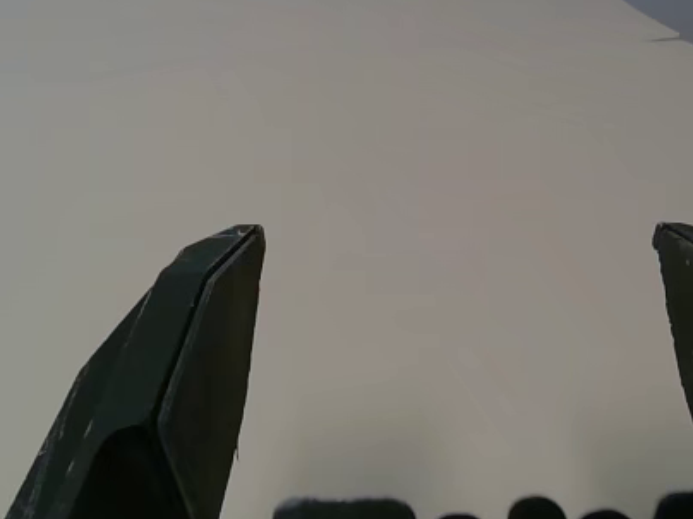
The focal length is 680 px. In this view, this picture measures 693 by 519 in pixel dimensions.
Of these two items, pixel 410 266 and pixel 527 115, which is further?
pixel 527 115

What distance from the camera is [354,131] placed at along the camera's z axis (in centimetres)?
32.5

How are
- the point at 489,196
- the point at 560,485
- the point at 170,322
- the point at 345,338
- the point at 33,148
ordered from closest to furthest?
the point at 170,322, the point at 560,485, the point at 345,338, the point at 489,196, the point at 33,148

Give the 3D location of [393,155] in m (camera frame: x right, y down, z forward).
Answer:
(0.022, -0.048, 0.308)

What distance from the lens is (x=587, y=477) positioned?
0.576 feet

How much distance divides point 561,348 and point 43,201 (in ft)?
0.69

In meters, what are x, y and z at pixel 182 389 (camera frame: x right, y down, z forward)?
(-0.019, 0.015, 0.082)

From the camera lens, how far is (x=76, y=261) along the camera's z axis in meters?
0.25

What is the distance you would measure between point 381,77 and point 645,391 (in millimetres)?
238

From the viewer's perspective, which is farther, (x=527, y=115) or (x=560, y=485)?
(x=527, y=115)

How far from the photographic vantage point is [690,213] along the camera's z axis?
10.51 inches

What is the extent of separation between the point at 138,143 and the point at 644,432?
0.25 m

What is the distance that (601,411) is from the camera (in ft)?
0.63

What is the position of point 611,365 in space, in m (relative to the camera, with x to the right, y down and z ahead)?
(0.081, 0.033, 0.205)

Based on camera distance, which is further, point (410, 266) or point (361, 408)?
point (410, 266)

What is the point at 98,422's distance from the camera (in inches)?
3.00

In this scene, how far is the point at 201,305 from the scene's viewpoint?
0.09 meters

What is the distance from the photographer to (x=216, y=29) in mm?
434

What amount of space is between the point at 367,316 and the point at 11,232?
0.466 ft

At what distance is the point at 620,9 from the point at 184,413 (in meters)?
0.48

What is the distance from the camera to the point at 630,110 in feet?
1.12

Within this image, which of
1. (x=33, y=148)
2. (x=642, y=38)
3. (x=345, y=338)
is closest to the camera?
(x=345, y=338)

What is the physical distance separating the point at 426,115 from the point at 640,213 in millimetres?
119
